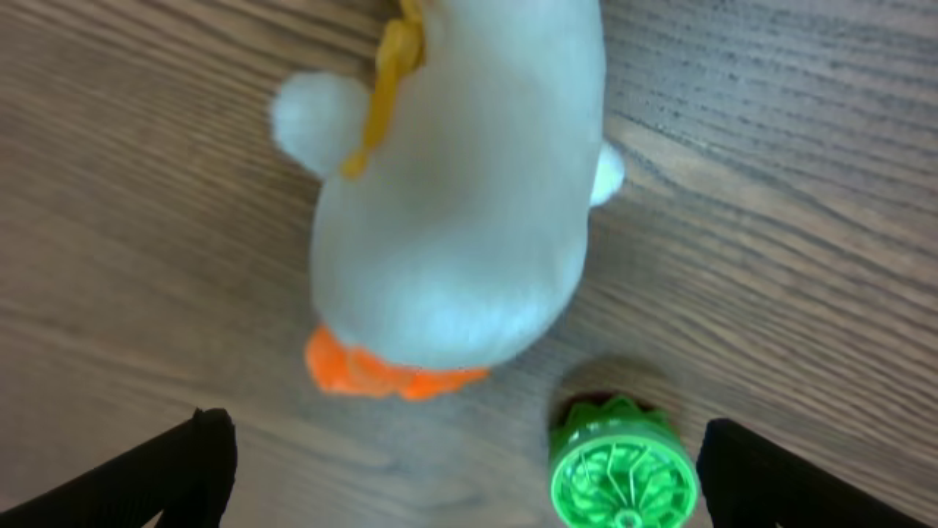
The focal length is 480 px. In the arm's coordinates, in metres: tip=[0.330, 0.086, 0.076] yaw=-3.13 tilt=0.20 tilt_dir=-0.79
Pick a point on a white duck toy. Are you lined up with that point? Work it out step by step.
White duck toy: pixel (458, 200)
Spot straight below the gripper: (500, 288)
Offset right in the picture ~ -0.003 m
Offset up in the picture ~ 0.044 m
Picture right, in the arm's axes = (cos(yaw), sin(yaw)) = (cos(-3.13), sin(-3.13)) = (-1.000, -0.012)
Picture up, in the arm's axes = (-sin(yaw), cos(yaw)) = (0.012, -1.000)
Move = offset right * picture right + offset up * picture up = -0.003 * (-1.000, -0.012) + 0.044 * (0.012, -1.000) = (0.004, -0.044) m
New position = tip + move = (0.330, 0.086) + (0.004, -0.044) = (0.334, 0.042) m
Distance to move = sqrt(0.004**2 + (-0.044)**2) = 0.044 m
Lined up (within 0.02 m)? 0.044 >= 0.02, so no
